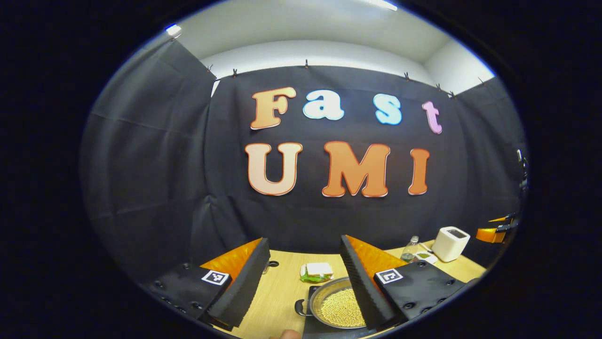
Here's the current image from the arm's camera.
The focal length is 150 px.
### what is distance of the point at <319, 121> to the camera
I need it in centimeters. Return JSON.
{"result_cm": 75.9}

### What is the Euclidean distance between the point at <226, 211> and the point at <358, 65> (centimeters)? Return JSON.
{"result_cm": 146.1}

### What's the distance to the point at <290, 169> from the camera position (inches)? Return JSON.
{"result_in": 30.6}

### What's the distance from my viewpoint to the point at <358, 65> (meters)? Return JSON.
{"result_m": 0.800}

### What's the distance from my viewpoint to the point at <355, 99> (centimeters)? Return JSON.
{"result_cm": 72.9}

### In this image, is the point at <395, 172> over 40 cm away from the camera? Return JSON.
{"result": true}

